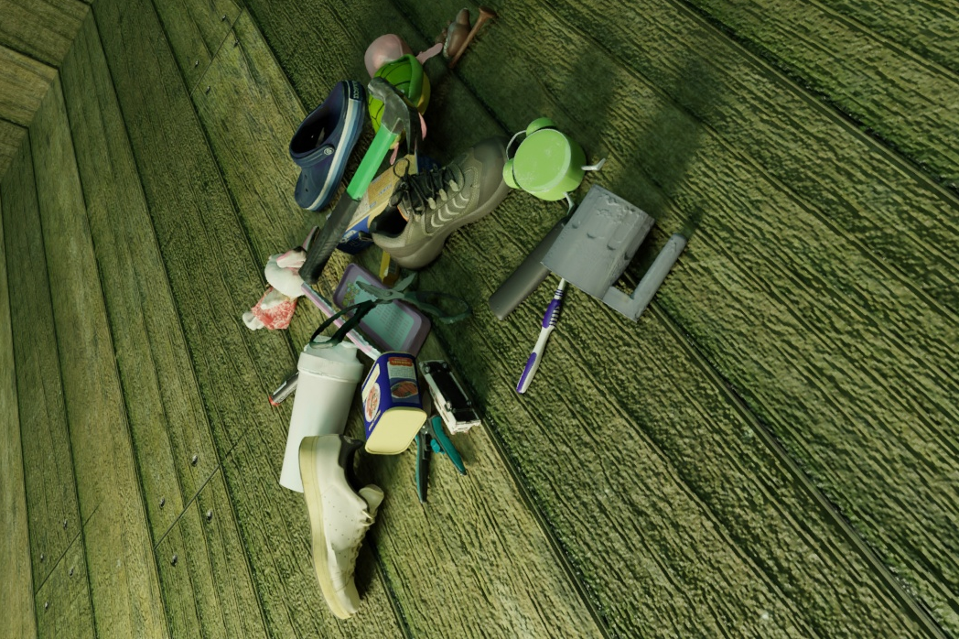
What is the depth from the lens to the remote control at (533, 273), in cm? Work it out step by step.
Edge pixels: (569, 217), (489, 306)
True size parallel to the image plane ≈ 14.7 cm
Size in the image = √((569 − 489)² + (306 − 217)²) = 120 px
Focal length ≈ 840 px
Depth = focal length × true size ÷ size in the image = 840 × 14.7 ÷ 120 = 102.9 cm
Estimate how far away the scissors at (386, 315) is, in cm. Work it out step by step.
Edge pixels: (349, 263), (453, 324)
True size parallel to the image plane ≈ 16.0 cm
Size in the image = √((453 − 349)² + (324 − 263)²) = 121 px
Depth = focal length × true size ÷ size in the image = 840 × 16.0 ÷ 121 = 111.1 cm
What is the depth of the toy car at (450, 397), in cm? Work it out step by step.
Edge pixels: (426, 360), (467, 432)
True size parallel to the image plane ≈ 10.5 cm
Size in the image = √((467 − 426)² + (432 − 360)²) = 83 px
Depth = focal length × true size ÷ size in the image = 840 × 10.5 ÷ 83 = 106.3 cm
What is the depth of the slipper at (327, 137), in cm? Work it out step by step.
Edge pixels: (351, 80), (299, 206)
True size parallel to the image plane ≈ 21.8 cm
Size in the image = √((351 − 299)² + (206 − 80)²) = 136 px
Depth = focal length × true size ÷ size in the image = 840 × 21.8 ÷ 136 = 134.6 cm
